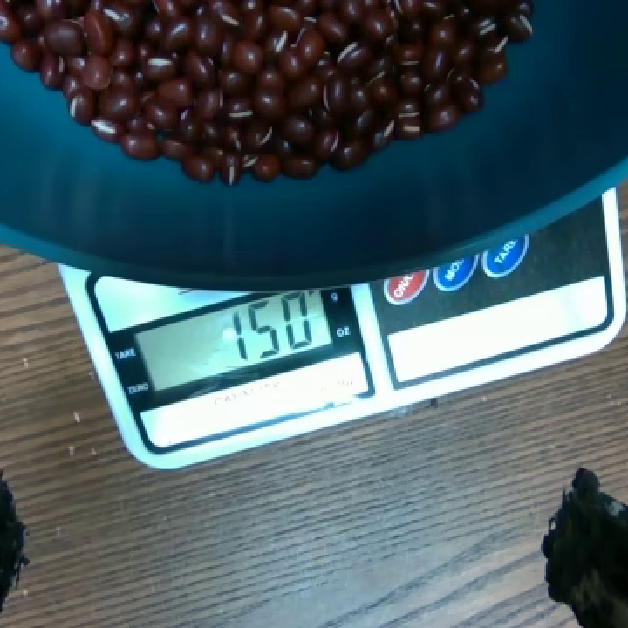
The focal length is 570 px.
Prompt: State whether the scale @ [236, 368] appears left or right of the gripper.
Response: left

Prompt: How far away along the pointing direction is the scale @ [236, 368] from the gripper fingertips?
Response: 6.7 centimetres

